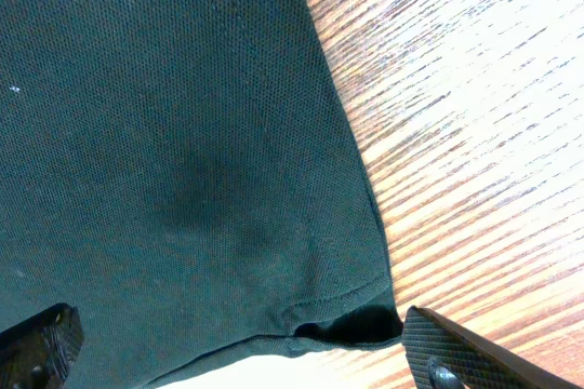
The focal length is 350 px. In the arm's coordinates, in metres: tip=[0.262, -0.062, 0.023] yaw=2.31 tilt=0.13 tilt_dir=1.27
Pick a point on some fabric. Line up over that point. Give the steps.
Fabric: at (135, 187)
Where the gripper would land: (236, 241)
Gap right in the picture ≈ -0.032 m
Gap up in the picture ≈ 0.023 m
Picture right, in the arm's axes = (cos(yaw), sin(yaw)) = (cos(2.31), sin(2.31)) = (-0.674, 0.739)
Picture up, in the arm's axes = (-sin(yaw), cos(yaw)) = (-0.739, -0.674)
Move = gap right × picture right + gap up × picture up = -0.032 × (-0.674, 0.739) + 0.023 × (-0.739, -0.674) = (0.005, -0.039) m
Goal = tip + move = (0.262, -0.062) + (0.005, -0.039) = (0.267, -0.101) m
Length of the move = √(0.005² + (-0.039)²) = 0.039 m
Lined up to begin with (within 0.02 m)? 0.039 ≥ 0.02, so no
